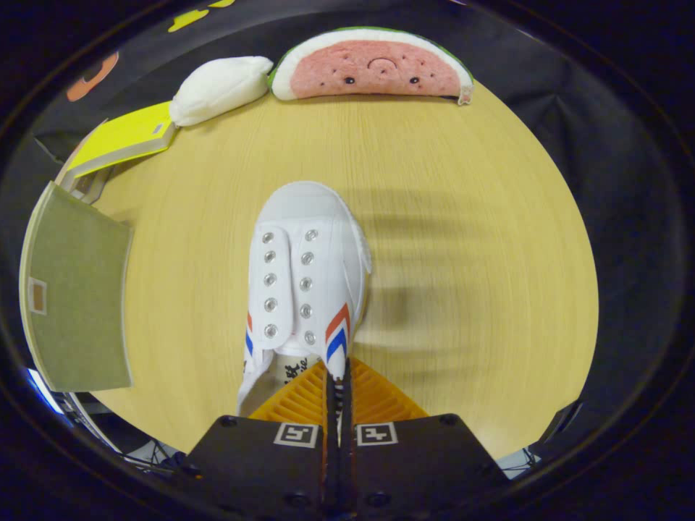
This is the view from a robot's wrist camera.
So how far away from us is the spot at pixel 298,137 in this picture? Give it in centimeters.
26.0 centimeters
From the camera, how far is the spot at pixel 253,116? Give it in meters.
0.277 meters
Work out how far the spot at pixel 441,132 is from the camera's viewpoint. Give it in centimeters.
26.2 centimeters
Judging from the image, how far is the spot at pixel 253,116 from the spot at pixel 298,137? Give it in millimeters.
114 millimeters
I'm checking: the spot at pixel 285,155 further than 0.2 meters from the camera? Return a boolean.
true
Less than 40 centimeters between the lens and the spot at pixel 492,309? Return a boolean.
true
